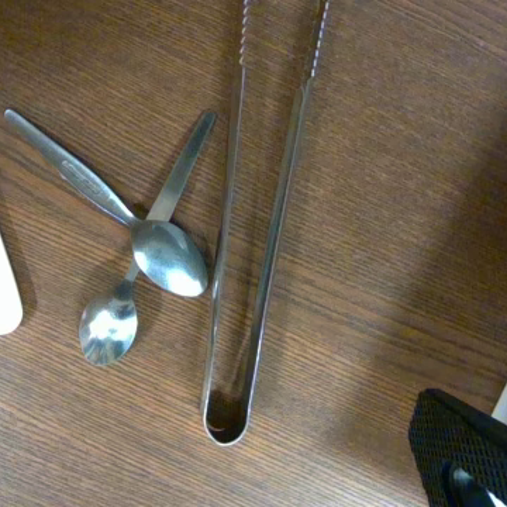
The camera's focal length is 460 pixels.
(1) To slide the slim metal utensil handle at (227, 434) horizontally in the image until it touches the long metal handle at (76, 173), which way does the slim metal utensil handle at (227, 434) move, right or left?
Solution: left
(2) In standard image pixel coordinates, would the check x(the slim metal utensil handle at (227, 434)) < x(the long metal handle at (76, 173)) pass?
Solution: no
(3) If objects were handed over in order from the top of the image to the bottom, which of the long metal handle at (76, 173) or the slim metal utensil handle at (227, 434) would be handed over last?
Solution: the slim metal utensil handle
